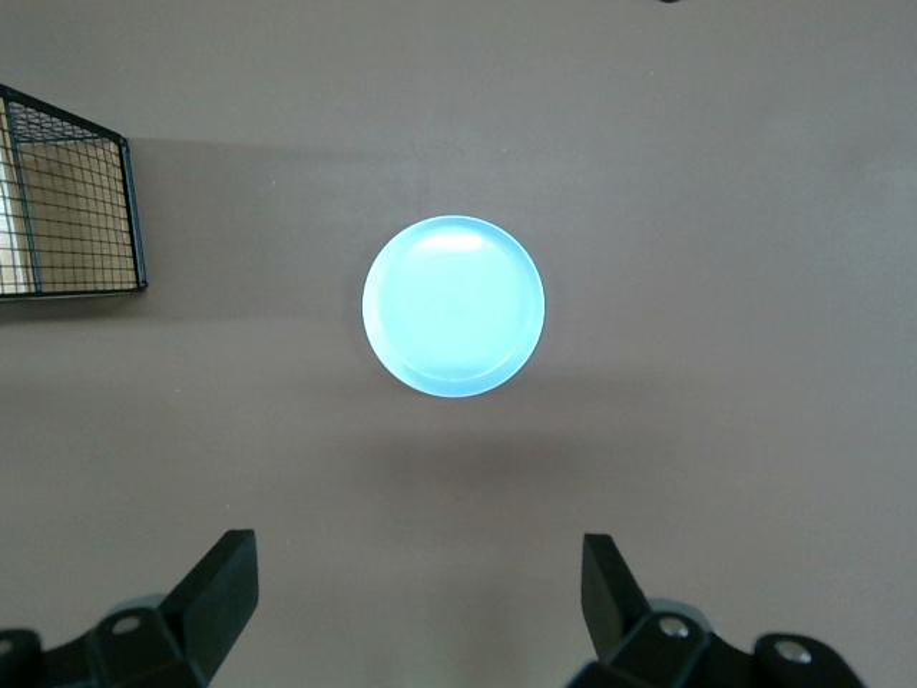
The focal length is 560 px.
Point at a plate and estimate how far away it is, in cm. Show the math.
Position in the image: (453, 294)
Edges: (453, 215), (453, 396)
Apparent span = 396 − 215 = 181 px
Actual span ≈ 18.4 cm
Depth = focal length × actual span / apparent span = 560 × 18.4 / 181 = 56.9 cm
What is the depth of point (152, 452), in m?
0.60
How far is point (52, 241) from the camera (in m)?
0.55
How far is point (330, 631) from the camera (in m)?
0.63
